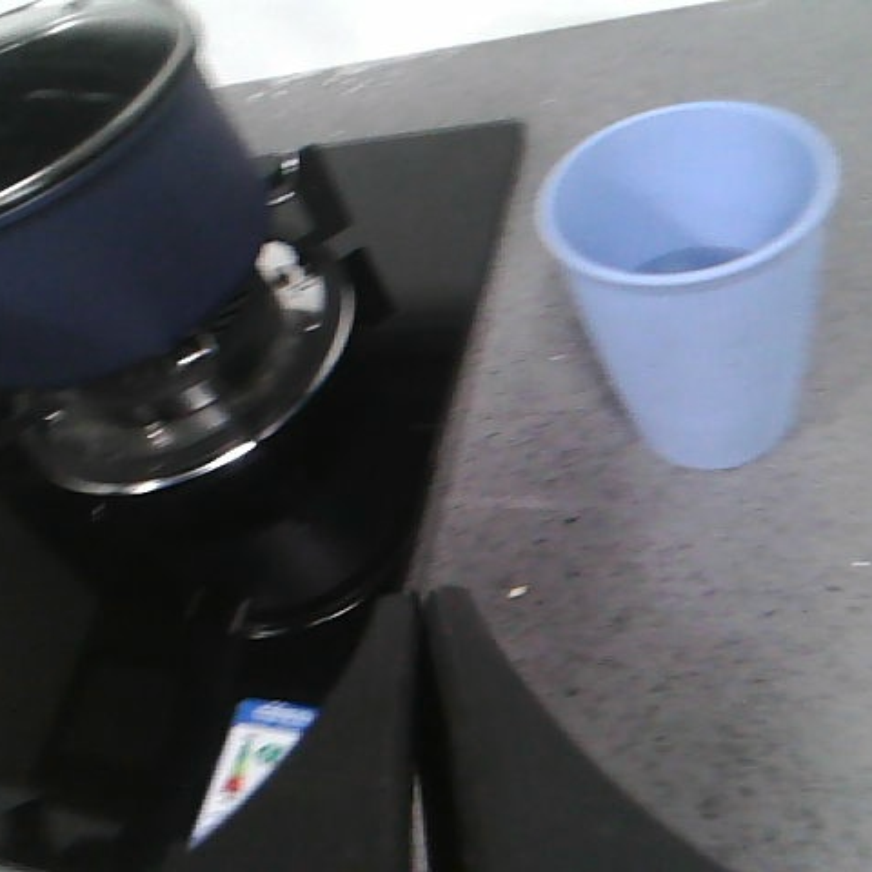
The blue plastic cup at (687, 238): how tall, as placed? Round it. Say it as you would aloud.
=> Four inches
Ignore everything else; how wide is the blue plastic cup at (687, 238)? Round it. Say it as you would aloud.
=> Three inches
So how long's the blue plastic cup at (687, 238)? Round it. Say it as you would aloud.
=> Four inches
